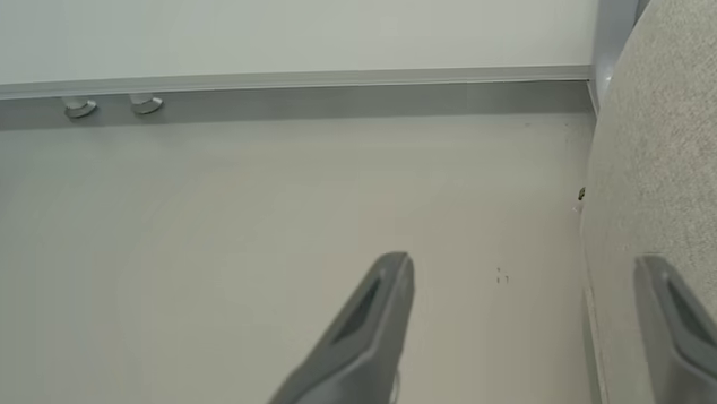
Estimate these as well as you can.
The vector from the surface at x=24, y=354 to the surface at x=431, y=353 has a length of 354 millimeters.
Looking at the surface at x=92, y=129 and the surface at x=411, y=177, the camera sits closer to the surface at x=411, y=177.
The surface at x=431, y=353 has a depth from the camera of 457 millimeters.
distance from the surface at x=265, y=78 to the surface at x=92, y=129 is roughly 251 millimeters
The range from the camera to the surface at x=265, y=78 is 671 millimeters.
The photo places the surface at x=222, y=275 at a depth of 566 millimeters.
Measured from the camera, the surface at x=24, y=354 is 549 millimeters away.
The surface at x=291, y=215 has a depth from the camera of 603 millimeters.
